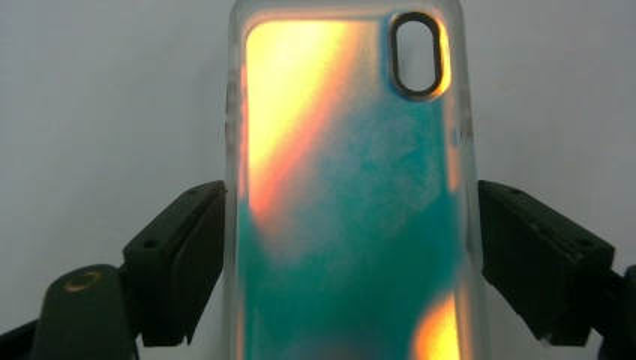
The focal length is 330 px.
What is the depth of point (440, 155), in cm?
8.3
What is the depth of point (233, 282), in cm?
8.2
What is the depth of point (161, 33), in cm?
14.2
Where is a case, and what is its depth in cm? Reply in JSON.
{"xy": [348, 195], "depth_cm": 8.4}
